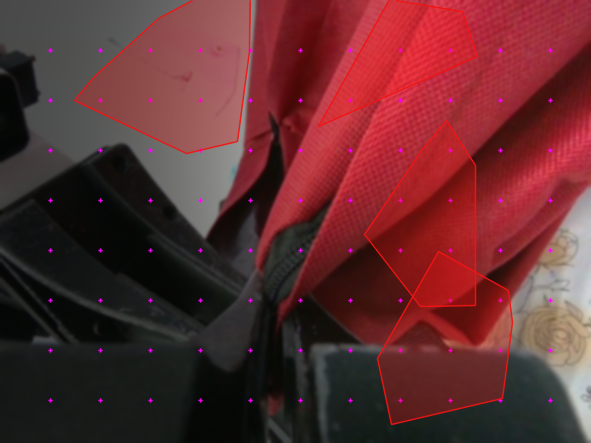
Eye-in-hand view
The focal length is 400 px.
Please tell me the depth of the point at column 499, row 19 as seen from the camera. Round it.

9 cm

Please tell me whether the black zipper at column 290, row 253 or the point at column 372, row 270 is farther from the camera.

the point at column 372, row 270

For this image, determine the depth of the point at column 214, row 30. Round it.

64 cm

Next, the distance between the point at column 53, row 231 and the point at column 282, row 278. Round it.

10 cm

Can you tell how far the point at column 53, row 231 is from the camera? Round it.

15 cm

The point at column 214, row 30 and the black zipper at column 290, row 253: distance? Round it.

64 cm

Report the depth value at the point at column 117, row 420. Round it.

3 cm

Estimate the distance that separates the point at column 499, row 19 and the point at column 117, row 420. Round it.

10 cm

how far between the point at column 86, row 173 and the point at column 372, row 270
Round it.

13 cm

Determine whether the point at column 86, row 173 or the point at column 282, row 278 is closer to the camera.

the point at column 282, row 278

